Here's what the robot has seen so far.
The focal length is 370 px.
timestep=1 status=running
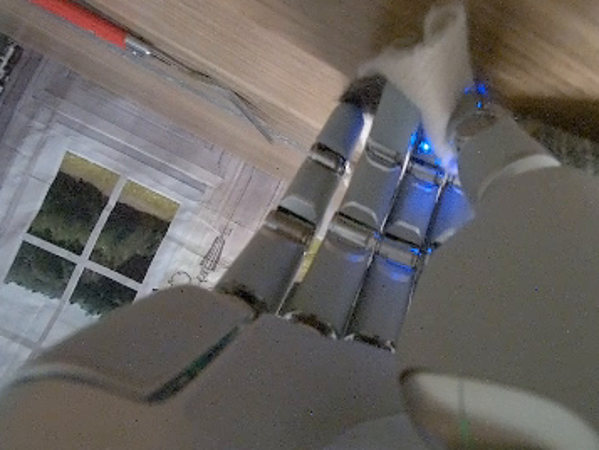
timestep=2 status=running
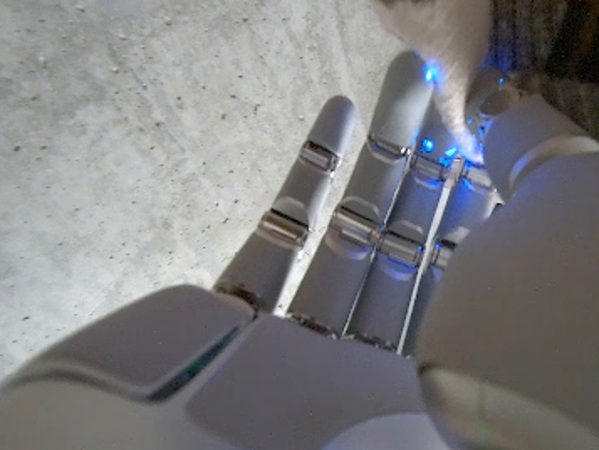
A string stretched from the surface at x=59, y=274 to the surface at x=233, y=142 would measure 26.0 cm.
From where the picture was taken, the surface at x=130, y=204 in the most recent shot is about 53.5 cm away.
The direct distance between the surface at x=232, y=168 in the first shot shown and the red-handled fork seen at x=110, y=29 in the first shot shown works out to 34.2 cm.
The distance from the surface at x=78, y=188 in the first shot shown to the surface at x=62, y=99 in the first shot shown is 11.9 cm.
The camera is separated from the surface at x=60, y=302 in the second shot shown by 51.0 cm.
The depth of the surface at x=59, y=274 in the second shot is 50.2 cm.
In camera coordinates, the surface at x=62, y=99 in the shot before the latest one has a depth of 66.2 cm.
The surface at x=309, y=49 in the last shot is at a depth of 66.4 cm.
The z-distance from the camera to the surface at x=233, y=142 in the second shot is 61.0 cm.
